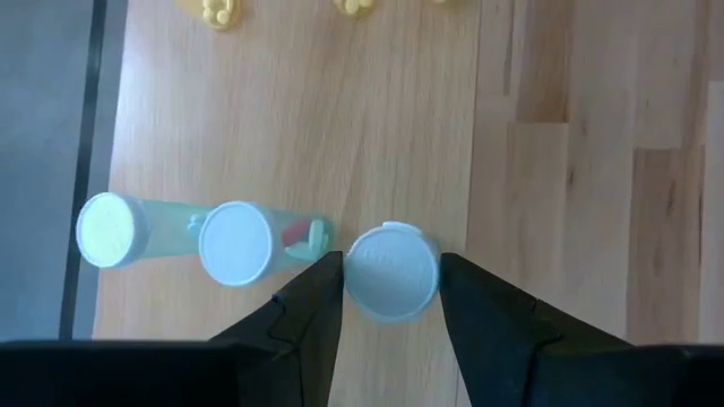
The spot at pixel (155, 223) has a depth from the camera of 13.7cm.
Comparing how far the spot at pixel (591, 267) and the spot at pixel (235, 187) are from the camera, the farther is the spot at pixel (591, 267).
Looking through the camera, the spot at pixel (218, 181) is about 18.6cm away.
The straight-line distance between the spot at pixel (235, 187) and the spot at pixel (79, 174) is 176.2cm.
